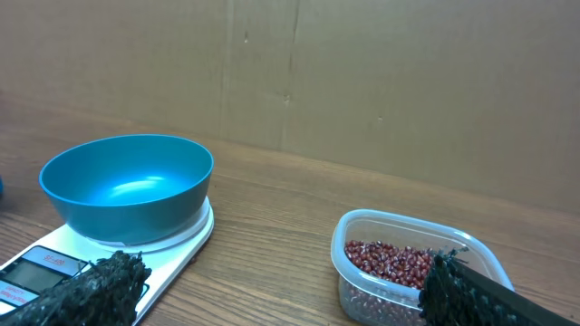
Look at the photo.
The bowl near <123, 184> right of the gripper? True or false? False.
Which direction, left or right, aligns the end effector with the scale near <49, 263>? Left for the scale near <49, 263>.
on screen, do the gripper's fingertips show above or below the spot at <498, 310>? In the picture, the gripper's fingertips are above the spot at <498, 310>.
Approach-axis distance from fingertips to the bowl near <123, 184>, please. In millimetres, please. Roughly 261 mm ahead of the tips.
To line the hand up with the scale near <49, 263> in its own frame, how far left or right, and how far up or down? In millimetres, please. Move the gripper 236 mm to the left and 139 mm down.
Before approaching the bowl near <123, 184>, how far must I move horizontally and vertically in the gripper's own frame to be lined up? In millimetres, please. Aligning the claw with the bowl near <123, 184> in the gripper's frame takes 215 mm to the left and 114 mm down.
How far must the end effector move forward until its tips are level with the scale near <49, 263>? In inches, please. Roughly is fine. The scale near <49, 263> is 6 in ahead.
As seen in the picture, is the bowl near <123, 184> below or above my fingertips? The bowl near <123, 184> appears above the fingertips in the picture.
